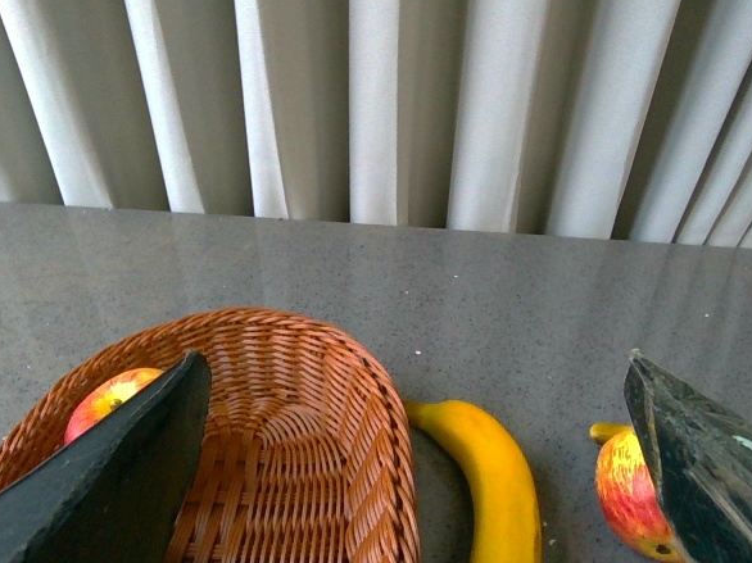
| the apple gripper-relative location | left 6.5 inches / down 6.1 inches / forward 5.8 inches |
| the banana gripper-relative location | right 2.8 inches / down 8.2 inches / forward 5.2 inches |
